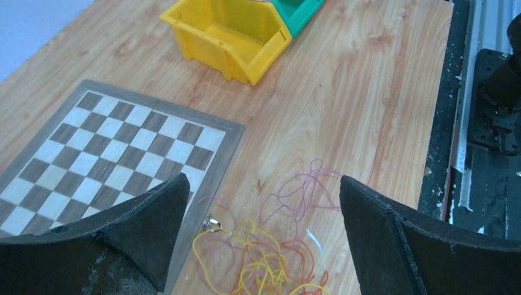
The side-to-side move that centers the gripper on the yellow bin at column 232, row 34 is 62 mm left.
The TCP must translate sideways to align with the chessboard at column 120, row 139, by 205 mm left.
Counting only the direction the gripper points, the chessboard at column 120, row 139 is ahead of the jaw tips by 166 mm.
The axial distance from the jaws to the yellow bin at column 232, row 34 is 408 mm.
